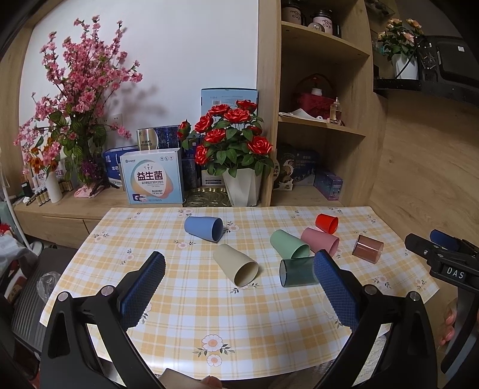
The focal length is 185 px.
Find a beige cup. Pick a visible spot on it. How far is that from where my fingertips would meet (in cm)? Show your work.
Where the fingertips would meet: pixel (238, 246), depth ≈ 13.1 cm
Beige cup: pixel (237, 263), depth ≈ 38.0 cm
Forward = object depth − fingertip depth = 38.0 − 13.1 = 24.9 cm
Right of the fingertips ≈ -0.3 cm
Down from the fingertips ≈ 10.5 cm
Total distance = √(forward² + right² + down²) = √(24.9² + (-0.3)² + 10.5²) = 27.0 cm
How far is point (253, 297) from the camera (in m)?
0.37
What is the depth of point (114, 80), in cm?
61.6
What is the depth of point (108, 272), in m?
0.38
